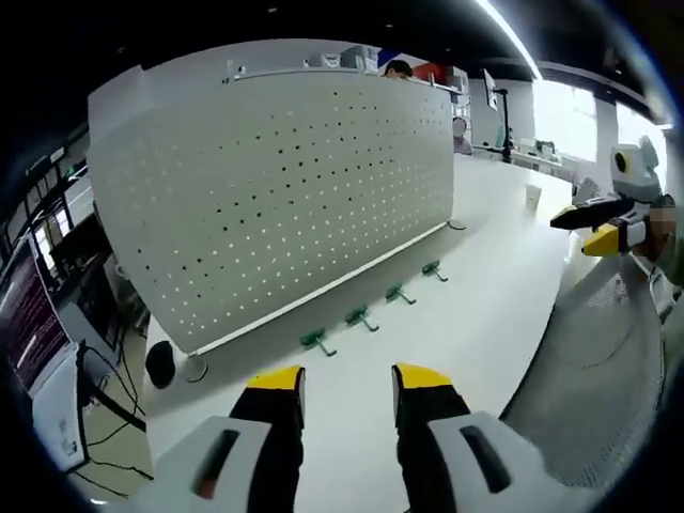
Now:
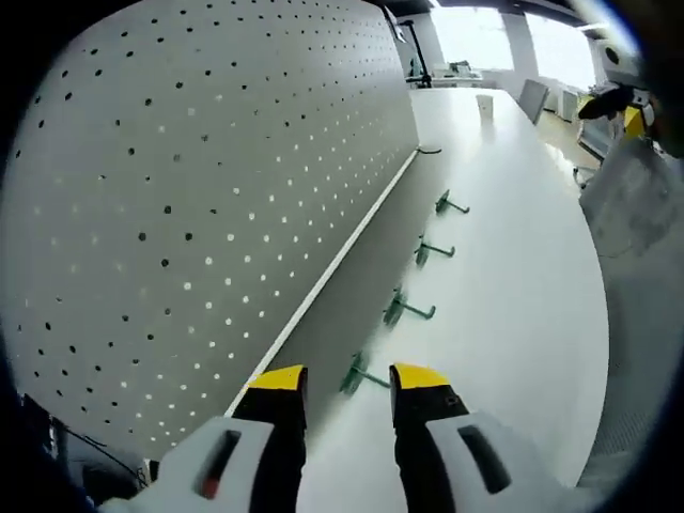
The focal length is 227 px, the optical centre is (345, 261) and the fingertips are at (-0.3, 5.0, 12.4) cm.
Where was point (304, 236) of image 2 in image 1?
[312, 262]
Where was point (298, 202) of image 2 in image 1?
[315, 240]
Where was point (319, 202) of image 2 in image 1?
[330, 244]
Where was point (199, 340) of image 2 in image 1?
[214, 295]
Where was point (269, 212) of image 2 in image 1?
[294, 239]
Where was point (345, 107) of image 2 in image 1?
[382, 169]
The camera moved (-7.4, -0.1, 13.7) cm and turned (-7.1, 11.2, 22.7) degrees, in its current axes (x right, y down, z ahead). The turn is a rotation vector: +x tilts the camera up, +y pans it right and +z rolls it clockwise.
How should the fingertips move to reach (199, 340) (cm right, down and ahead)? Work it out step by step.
In image 1: (214, 295)
Lens distortion: too large to triangulate
Depth by eye ≈ 14.7 cm
Right of the camera ≈ -11.8 cm
Down from the camera ≈ 6.4 cm
Offset = (right, down, depth) − fingertips = (-11.8, 6.4, 14.7) − (-0.3, 5.0, 12.4) = (-11.5, 1.4, 2.3) cm
Between the fingers? no
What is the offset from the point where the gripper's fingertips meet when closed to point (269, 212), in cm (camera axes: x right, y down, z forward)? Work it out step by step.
In image 1: (294, 239)
Lens distortion: too large to triangulate
Depth by eye ≈ 18.7 cm
Right of the camera ≈ -6.6 cm
Down from the camera ≈ -4.3 cm
Offset = (right, down, depth) − fingertips = (-6.6, -4.3, 18.7) − (-0.3, 5.0, 12.4) = (-6.3, -9.3, 6.3) cm
Between the fingers? no
